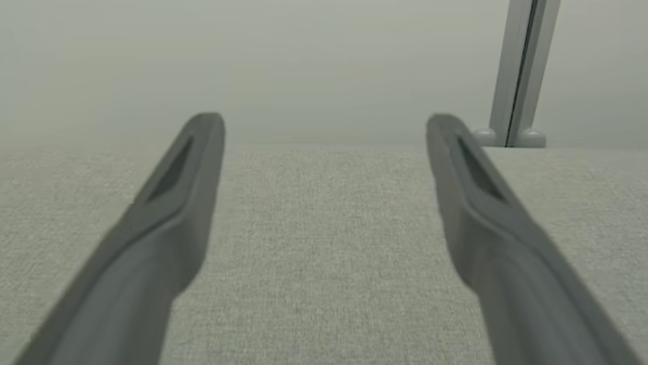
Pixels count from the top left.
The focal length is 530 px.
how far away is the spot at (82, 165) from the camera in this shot 17.1 in.
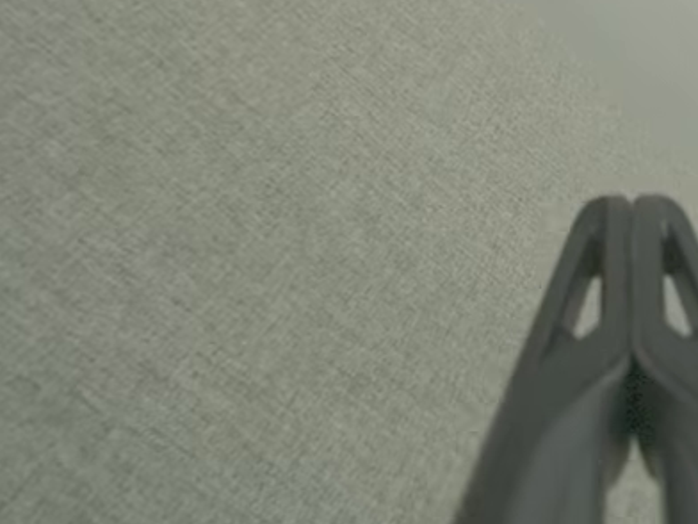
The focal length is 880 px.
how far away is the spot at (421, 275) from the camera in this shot 10.2 in.
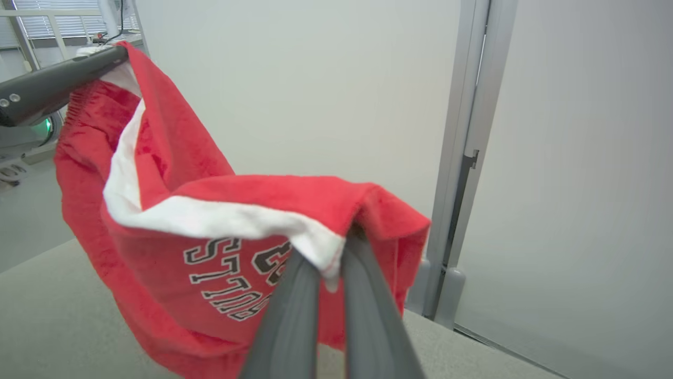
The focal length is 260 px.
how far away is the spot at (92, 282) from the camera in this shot 15.4 in.
